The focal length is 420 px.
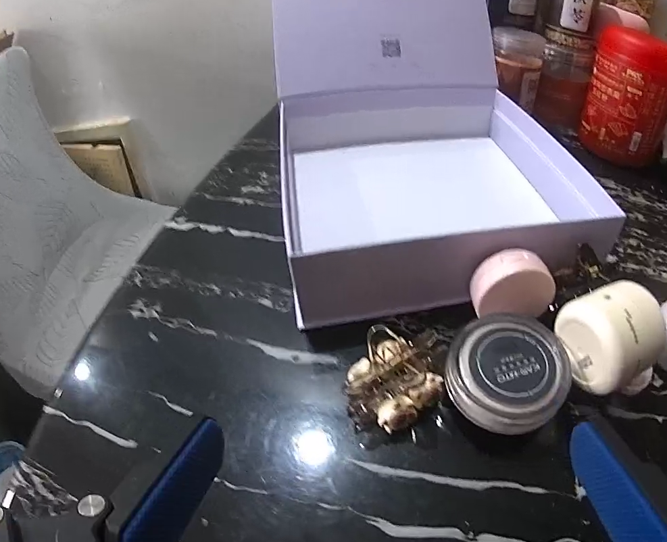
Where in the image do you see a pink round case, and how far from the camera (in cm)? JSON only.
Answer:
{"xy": [513, 284], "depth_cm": 21.4}

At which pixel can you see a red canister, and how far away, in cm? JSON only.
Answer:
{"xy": [632, 93], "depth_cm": 31.4}

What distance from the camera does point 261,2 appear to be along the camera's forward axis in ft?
1.84

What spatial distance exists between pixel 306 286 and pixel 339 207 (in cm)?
12.1

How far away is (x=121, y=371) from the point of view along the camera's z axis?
243mm

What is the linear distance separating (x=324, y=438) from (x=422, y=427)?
0.05m

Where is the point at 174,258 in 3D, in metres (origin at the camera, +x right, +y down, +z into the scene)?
(-0.127, -0.011, 0.314)

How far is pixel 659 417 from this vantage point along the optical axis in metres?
0.18

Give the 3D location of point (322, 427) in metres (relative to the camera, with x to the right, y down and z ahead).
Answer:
(-0.008, 0.082, 0.209)

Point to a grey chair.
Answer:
[1,211]

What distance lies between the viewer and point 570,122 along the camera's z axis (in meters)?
0.41

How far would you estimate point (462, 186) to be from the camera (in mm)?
347

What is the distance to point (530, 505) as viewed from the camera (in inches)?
6.45

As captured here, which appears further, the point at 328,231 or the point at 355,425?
the point at 328,231

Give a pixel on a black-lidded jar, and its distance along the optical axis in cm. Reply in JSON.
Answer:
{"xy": [507, 377], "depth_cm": 18.6}

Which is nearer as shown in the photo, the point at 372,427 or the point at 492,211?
the point at 372,427

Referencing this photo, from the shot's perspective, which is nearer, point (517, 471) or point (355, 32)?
point (517, 471)

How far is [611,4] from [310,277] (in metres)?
0.52

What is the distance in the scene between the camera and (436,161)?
377mm

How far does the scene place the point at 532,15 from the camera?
1.220 ft

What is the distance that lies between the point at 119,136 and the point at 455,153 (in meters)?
0.77
